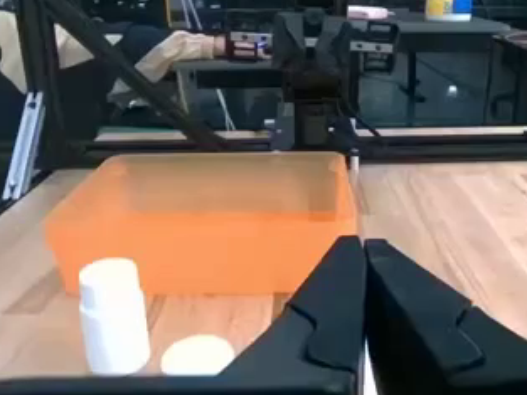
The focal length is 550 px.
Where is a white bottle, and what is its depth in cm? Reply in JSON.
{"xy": [111, 294], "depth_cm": 33.9}
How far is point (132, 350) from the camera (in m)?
0.357
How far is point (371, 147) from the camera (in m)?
0.796
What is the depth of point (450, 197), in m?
0.646
